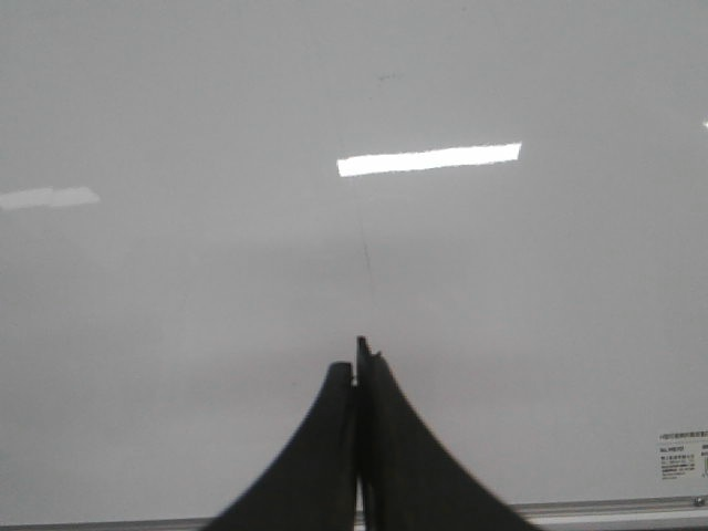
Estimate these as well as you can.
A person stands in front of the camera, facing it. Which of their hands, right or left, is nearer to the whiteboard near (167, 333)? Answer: right
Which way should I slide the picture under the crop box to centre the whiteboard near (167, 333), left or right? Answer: right
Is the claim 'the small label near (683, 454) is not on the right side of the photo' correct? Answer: no
